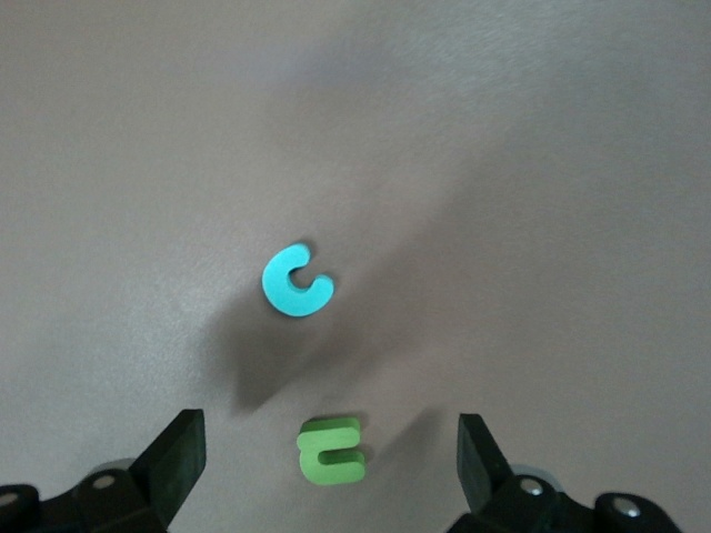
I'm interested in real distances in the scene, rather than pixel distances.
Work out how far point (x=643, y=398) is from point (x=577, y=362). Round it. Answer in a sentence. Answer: They're about 3 centimetres apart.
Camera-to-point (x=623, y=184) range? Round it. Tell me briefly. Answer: Looks like 15 centimetres.
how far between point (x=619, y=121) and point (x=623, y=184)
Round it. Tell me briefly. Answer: Roughly 2 centimetres in a straight line.
